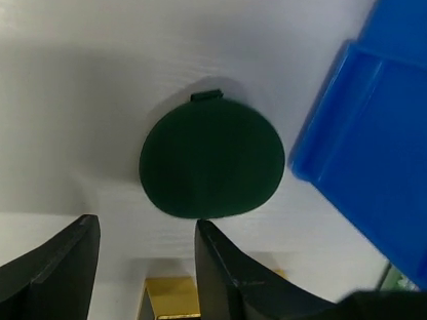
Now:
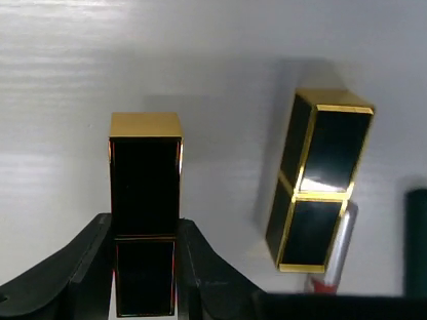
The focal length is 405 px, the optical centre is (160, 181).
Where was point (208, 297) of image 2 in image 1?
on the gripper
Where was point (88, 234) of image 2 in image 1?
on the gripper
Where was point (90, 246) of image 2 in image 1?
on the gripper
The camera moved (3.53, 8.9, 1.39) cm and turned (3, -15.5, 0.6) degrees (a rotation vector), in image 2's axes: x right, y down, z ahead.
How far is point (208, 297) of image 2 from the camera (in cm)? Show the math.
Same point in image 1: it moves with the camera, so can't triangulate
Depth by eye ≈ 7.5 cm
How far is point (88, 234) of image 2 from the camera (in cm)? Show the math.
Same point in image 1: it moves with the camera, so can't triangulate
Depth by eye ≈ 12.3 cm
